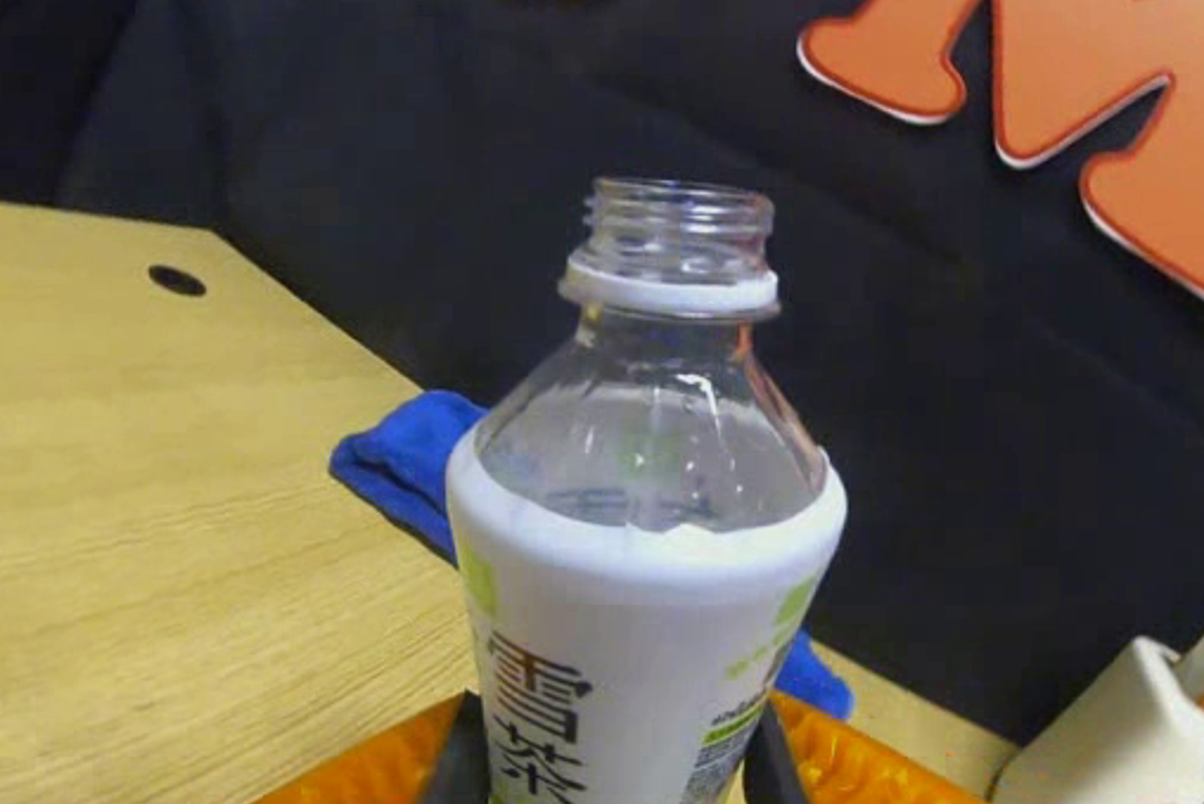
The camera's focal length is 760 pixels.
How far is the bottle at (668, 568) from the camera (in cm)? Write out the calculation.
Physical span ≈ 4.7 cm
Edge pixels: (465, 585), (831, 556)
Span in pixels = √((831 − 465)² + (585 − 556)²) = 367 px
Depth = focal length × physical span / span in pixels = 760 × 4.7 / 367 = 9.7 cm
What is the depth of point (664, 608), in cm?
8.5
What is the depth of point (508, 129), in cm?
53.4
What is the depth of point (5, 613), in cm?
20.2
